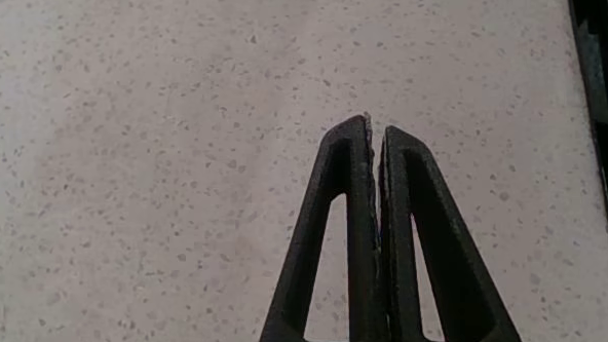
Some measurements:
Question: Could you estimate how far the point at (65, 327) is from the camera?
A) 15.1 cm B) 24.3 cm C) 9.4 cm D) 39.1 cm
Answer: B

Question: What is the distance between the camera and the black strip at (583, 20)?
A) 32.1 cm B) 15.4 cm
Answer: A

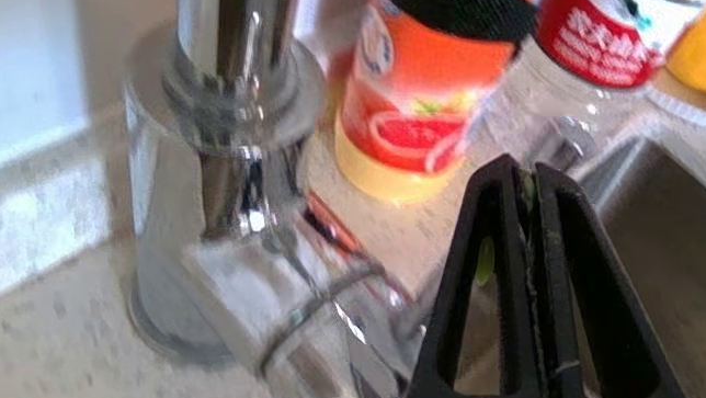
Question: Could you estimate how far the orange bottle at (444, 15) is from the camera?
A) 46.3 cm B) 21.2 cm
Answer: B

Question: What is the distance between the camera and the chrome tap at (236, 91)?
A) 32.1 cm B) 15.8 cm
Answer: B

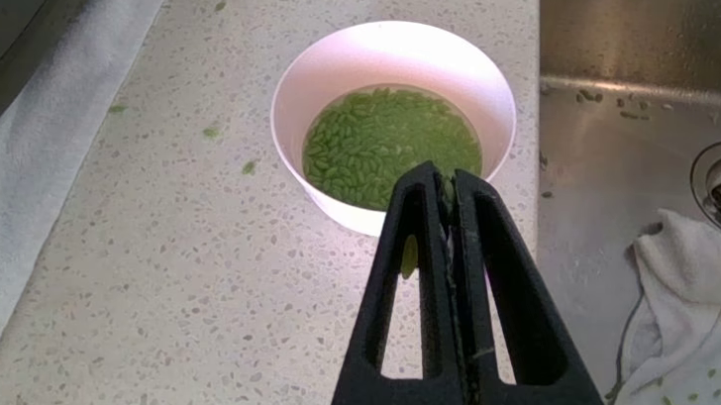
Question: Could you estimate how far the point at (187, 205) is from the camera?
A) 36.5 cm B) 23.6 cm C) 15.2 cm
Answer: A

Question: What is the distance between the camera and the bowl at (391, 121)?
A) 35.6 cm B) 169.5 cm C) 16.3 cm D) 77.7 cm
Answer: A

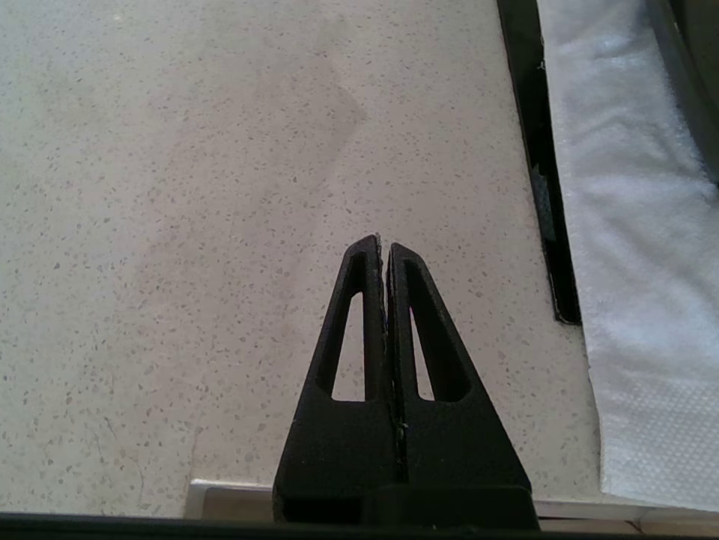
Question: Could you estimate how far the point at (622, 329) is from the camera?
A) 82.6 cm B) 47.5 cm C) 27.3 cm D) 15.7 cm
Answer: C

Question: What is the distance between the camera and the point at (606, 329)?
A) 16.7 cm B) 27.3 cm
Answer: B

